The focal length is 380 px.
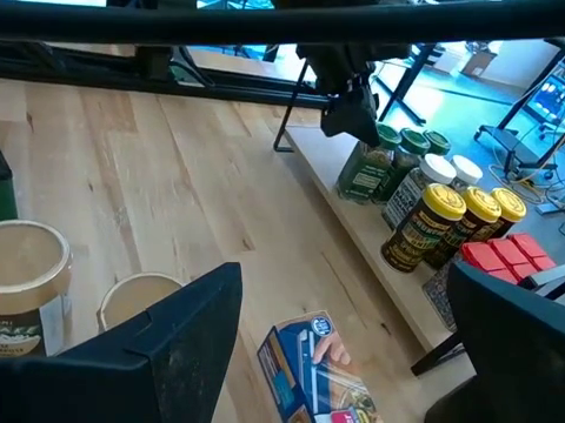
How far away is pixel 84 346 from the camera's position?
64 millimetres

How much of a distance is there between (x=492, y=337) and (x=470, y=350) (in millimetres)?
12

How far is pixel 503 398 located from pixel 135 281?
234mm

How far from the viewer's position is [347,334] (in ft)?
1.392

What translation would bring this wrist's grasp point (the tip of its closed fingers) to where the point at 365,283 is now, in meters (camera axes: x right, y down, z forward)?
(0.089, 0.075, 0.381)

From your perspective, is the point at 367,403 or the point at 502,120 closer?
the point at 367,403

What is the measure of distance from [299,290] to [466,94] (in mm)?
4369

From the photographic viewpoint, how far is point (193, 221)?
1.545 feet

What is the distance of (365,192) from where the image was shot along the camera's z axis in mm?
529

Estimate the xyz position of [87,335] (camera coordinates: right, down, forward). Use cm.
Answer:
(-16.6, 10.6, 33.7)

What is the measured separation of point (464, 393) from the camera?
34.4 centimetres

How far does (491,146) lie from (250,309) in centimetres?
345.4

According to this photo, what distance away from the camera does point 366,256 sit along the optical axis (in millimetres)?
471

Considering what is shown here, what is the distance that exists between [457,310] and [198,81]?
66.4 cm

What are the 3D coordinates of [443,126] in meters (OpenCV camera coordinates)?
(1.396, -0.741, 3.214)

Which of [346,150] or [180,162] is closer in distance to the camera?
[180,162]

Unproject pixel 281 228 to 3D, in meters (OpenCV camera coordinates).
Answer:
(0.000, 0.023, 0.513)

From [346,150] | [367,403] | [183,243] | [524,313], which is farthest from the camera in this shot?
[346,150]

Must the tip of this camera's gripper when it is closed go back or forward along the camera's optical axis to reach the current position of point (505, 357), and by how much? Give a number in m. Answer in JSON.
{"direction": "back", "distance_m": 0.032}

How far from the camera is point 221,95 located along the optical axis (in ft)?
2.297

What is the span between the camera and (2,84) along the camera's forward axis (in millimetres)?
535

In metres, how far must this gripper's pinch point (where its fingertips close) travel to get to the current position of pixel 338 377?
0.242

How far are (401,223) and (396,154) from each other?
0.108 meters

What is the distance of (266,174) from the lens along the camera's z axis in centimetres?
58.9

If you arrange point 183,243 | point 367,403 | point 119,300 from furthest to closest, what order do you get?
point 183,243 > point 367,403 > point 119,300

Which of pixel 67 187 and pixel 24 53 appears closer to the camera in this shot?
pixel 67 187

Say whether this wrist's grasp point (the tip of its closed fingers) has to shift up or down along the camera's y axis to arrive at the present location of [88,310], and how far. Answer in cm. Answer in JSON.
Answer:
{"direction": "down", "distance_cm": 7.0}
